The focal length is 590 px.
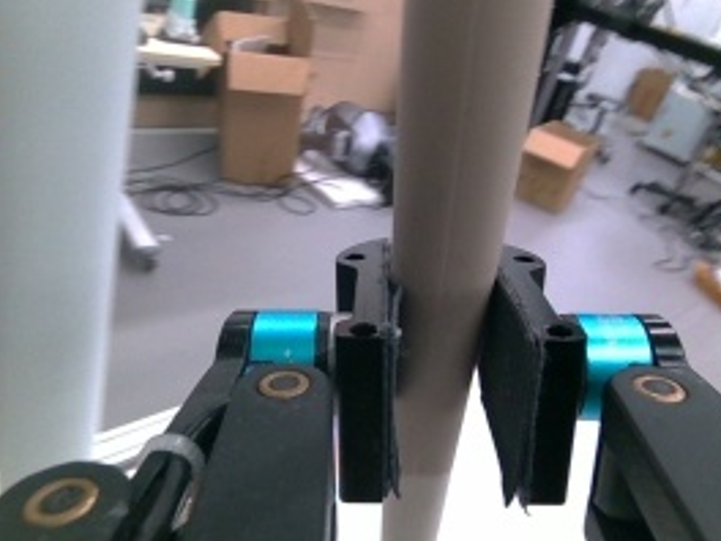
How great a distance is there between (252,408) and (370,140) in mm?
2636

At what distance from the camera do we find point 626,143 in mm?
5144

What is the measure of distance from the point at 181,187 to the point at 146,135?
19.22 inches

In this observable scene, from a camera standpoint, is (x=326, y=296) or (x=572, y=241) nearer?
(x=326, y=296)

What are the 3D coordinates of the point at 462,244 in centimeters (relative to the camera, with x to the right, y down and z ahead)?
(1.5, -0.4, 8.5)

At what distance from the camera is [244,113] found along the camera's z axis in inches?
88.21

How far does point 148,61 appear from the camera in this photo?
54.99 inches

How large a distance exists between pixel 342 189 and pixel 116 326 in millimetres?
1282

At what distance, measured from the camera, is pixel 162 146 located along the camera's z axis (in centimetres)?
252.4

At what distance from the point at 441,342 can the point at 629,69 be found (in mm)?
6411

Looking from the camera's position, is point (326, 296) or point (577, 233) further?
point (577, 233)

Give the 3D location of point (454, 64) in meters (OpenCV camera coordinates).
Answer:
(0.011, -0.025, 0.071)

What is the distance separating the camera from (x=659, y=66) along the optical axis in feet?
18.243

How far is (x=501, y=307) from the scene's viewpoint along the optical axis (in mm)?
90

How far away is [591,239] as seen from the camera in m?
2.960

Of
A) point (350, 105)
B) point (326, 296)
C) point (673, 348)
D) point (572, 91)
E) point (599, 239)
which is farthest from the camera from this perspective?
point (572, 91)

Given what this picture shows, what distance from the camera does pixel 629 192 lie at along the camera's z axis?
3.840m
